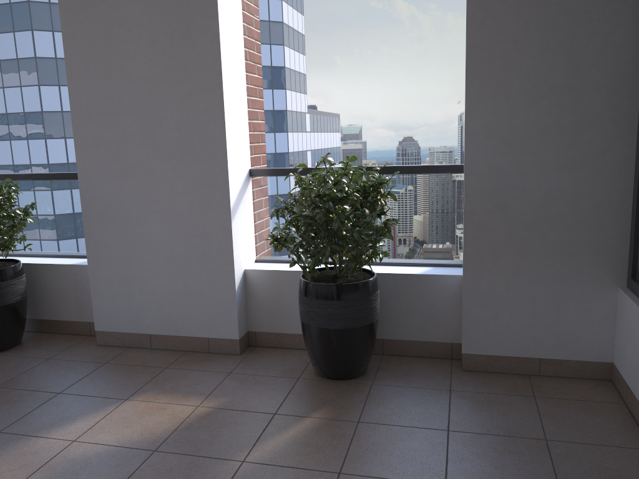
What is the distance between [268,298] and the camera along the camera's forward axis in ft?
11.2

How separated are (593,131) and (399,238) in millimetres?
1189

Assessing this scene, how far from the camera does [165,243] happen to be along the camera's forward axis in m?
3.34

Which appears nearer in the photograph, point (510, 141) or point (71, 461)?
point (71, 461)

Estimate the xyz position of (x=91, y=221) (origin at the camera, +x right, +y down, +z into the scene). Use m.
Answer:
(-1.42, -0.11, 3.44)

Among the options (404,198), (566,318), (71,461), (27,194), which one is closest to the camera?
(71,461)

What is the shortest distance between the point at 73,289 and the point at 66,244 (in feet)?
1.23

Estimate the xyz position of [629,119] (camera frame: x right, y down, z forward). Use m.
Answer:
(1.46, -0.57, 2.60)

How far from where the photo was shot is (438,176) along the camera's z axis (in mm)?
3205

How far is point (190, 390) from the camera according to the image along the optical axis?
9.53ft

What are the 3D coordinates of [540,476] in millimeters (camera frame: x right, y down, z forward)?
(829, 890, 2080)

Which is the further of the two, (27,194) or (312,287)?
(27,194)

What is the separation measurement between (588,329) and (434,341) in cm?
81

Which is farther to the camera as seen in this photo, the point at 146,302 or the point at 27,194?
the point at 27,194

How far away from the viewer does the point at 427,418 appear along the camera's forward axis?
8.30ft

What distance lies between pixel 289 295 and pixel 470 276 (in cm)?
108

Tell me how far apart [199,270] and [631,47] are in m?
2.53

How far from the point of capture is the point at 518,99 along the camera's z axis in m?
2.71

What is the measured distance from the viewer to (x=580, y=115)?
8.70 feet

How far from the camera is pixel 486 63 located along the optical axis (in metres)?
2.71

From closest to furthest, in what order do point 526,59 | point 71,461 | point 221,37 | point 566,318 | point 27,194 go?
point 71,461
point 526,59
point 566,318
point 221,37
point 27,194

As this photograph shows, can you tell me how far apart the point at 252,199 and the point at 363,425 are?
1.62 metres

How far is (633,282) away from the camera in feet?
8.63
